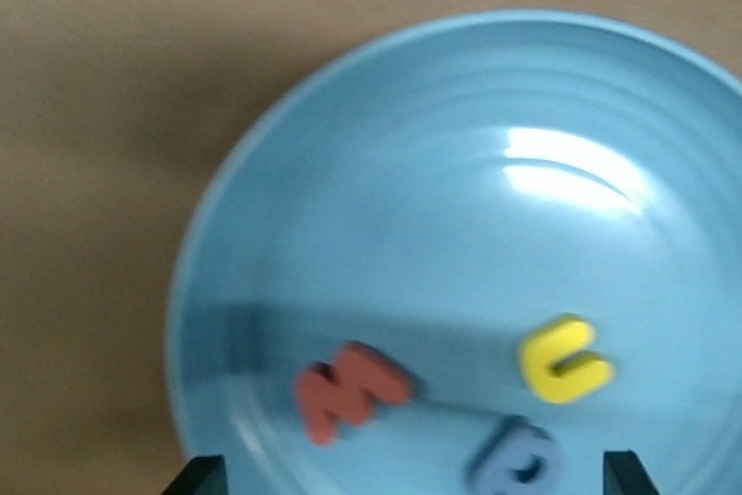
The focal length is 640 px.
fingertip-to-red letter at column 335, row 391 displacement:
0.027 m to the left; 0.006 m up; 0.033 m forward
left-right and up-down from the tool axis to the blue plate at column 482, row 177:
0.018 m to the right; 0.071 m up
fingers to the blue plate at column 482, row 177 forward along the tool axis:
0.035 m
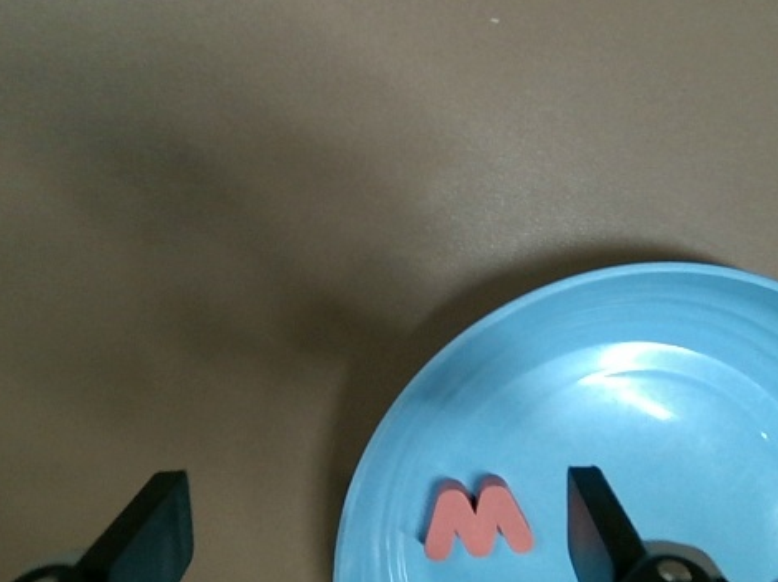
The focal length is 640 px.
fingertip-to-red letter at column 457, row 518 displacement:
0.023 m to the right; 0.035 m down; 0.041 m forward
fingers to the blue plate at column 755, row 432 forward along the tool axis:
0.049 m
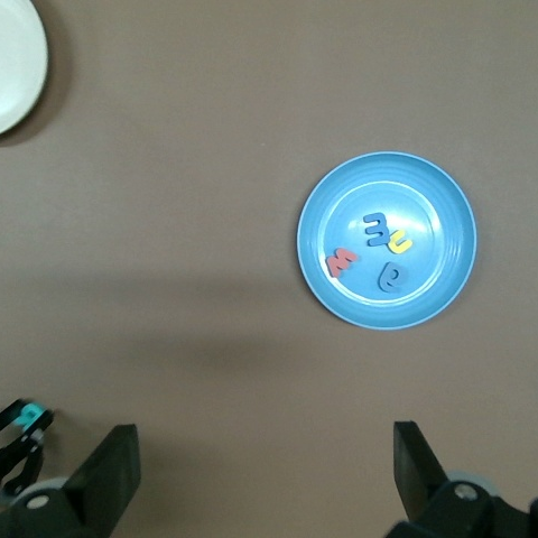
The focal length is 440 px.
fingertip-to-blue plate at column 387, row 235 displacement:
0.118 m to the right; 0.060 m up; 0.341 m forward
